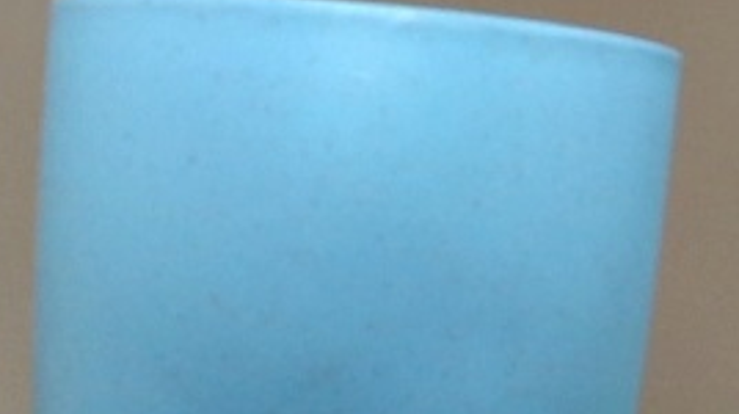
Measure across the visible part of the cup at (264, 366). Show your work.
Physical size: about 6.6 cm
Opposite edges: (38, 352), (638, 390)
Size in the image = sqrt((638 - 38)^2 + (390 - 352)^2) = 601 px
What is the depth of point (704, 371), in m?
0.485
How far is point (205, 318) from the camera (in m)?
0.101
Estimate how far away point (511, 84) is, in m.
0.100
